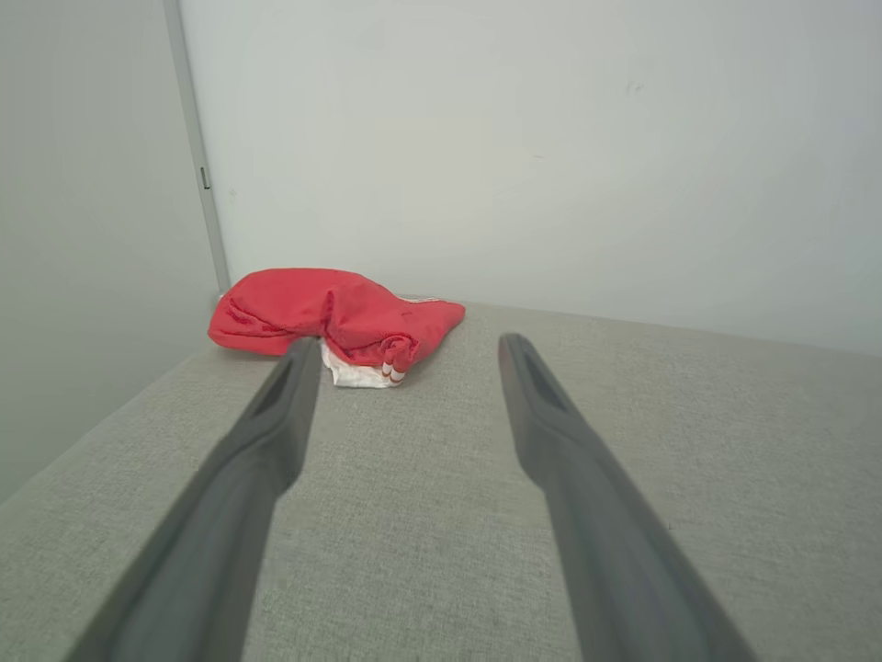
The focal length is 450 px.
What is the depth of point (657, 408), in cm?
34.5
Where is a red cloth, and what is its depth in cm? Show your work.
Location: (284, 304)
Edge pixels: (221, 301), (446, 332)
Apparent size = √((446 − 221)² + (332 − 301)²) = 227 px
Physical size ≈ 22.4 cm
Distance = focal length × physical size ÷ apparent size = 450 × 22.4 ÷ 227 = 44.4 cm
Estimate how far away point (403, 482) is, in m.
0.281
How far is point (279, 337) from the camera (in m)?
0.414
